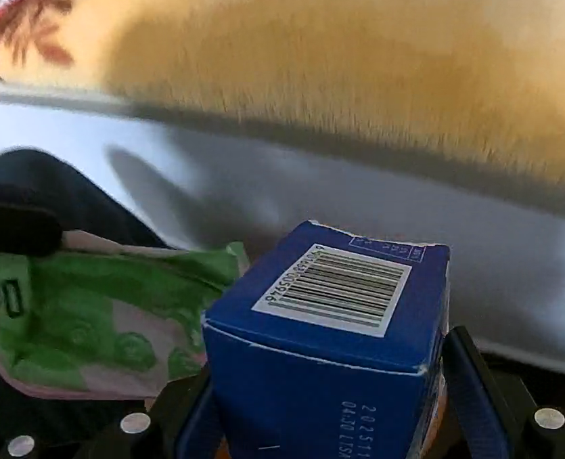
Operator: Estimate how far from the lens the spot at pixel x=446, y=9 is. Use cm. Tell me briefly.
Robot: Measured from the camera, the spot at pixel x=446, y=9 is 16.0 cm away.
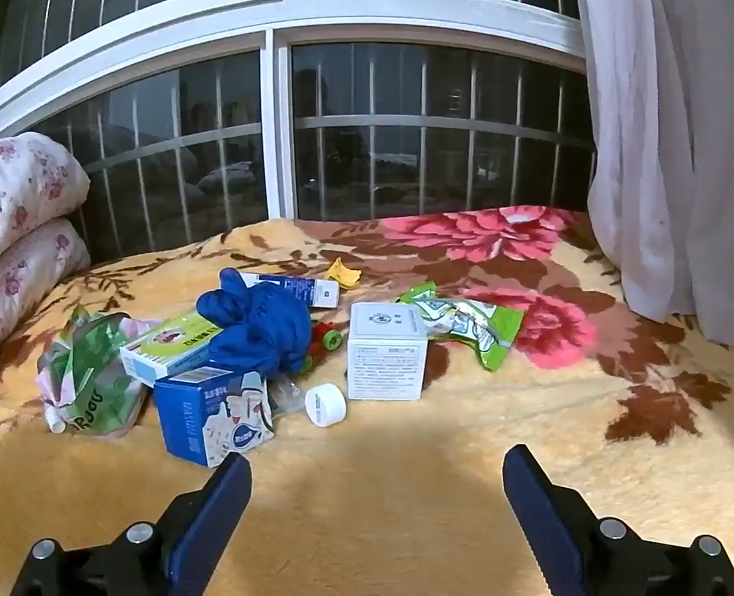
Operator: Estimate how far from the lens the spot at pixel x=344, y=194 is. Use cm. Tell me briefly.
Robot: Measured from the camera, the spot at pixel x=344, y=194 is 81.4 cm away.
